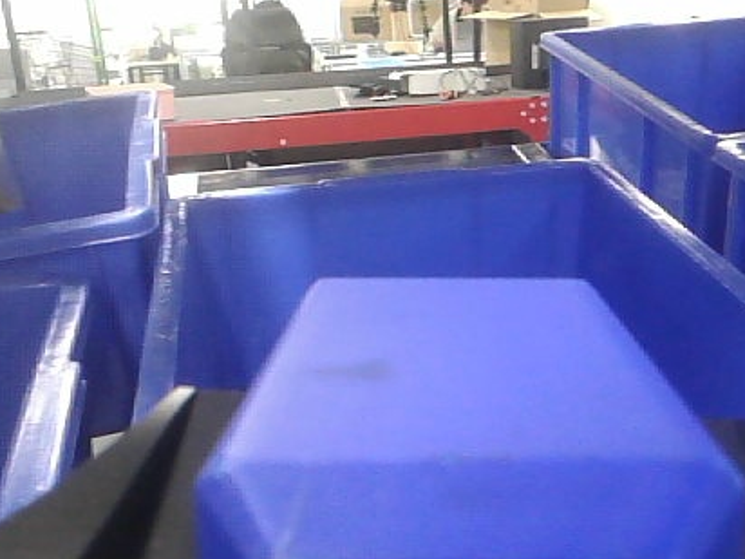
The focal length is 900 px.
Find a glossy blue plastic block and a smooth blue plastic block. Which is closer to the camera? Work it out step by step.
Glossy blue plastic block: at (460, 491), depth ≈ 7.2 cm
Smooth blue plastic block: at (84, 156), depth ≈ 94.6 cm
Compare the depths: 7.2 < 94.6
Closer to the camera: glossy blue plastic block
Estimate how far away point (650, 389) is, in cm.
8.8
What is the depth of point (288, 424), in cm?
8.0
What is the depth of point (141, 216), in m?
0.595
